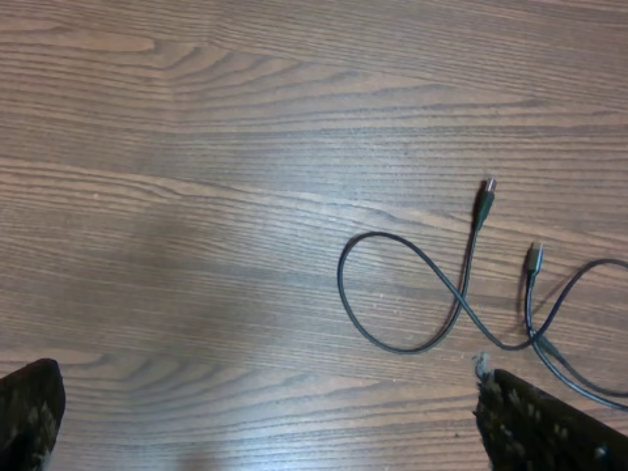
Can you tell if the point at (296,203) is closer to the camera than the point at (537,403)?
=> no
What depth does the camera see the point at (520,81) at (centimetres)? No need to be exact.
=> 43
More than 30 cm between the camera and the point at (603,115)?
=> yes
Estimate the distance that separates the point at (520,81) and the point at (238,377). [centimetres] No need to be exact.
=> 39
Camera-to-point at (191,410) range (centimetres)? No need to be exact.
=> 38
